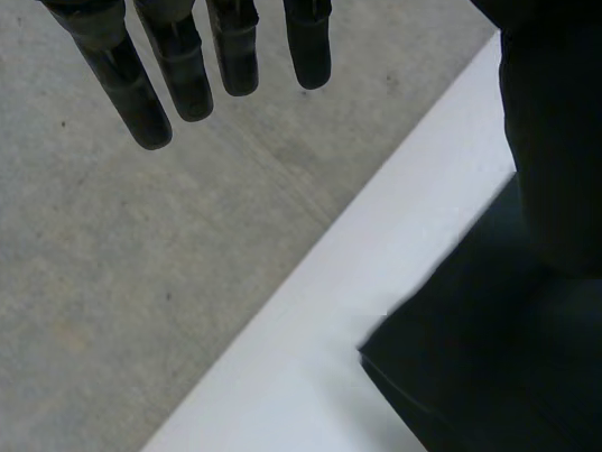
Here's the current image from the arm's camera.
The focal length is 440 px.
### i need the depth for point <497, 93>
55.7 centimeters

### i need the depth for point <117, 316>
52.3 centimeters

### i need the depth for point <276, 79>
57.7 centimeters

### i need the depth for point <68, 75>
50.0 centimeters

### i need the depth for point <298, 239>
59.3 centimeters

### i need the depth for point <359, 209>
57.8 centimeters

